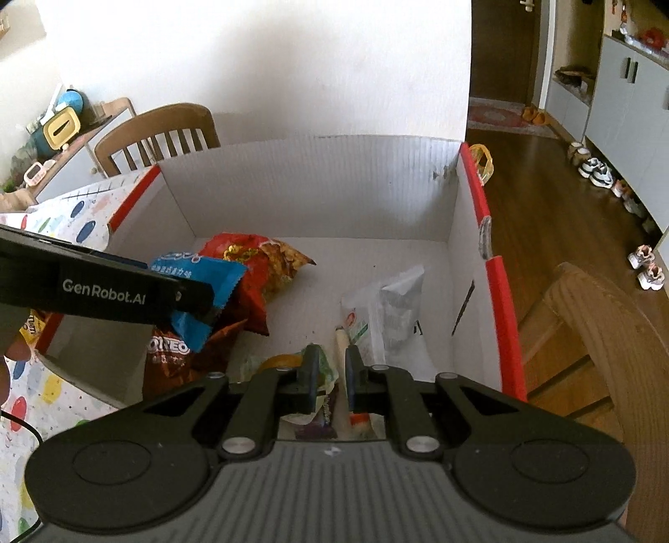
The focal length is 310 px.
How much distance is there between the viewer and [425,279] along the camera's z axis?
25.7cm

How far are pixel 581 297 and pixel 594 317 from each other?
0.076ft

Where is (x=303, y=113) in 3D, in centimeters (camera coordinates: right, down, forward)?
(-10.0, -59.1, 100.3)

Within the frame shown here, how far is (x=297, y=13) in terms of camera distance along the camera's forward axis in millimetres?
702

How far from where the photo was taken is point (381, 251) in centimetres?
28.2

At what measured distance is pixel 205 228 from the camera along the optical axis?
0.318 m

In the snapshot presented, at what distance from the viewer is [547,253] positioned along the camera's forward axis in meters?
1.162

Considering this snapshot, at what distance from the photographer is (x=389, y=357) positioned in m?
0.181

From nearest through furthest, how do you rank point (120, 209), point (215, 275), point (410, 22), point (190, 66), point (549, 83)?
point (215, 275) < point (120, 209) < point (410, 22) < point (190, 66) < point (549, 83)

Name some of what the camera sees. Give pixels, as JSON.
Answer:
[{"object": "pale stick", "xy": [341, 341]}]

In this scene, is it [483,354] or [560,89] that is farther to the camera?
[560,89]

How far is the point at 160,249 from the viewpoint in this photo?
0.274 meters

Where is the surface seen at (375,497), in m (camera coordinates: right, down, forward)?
(0.007, 0.036, 0.042)

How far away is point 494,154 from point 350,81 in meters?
1.234

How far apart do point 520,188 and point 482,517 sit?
71.61 inches

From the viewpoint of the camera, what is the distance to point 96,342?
7.54 inches

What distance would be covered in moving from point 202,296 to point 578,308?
0.311 m

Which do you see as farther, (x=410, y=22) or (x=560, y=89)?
(x=560, y=89)
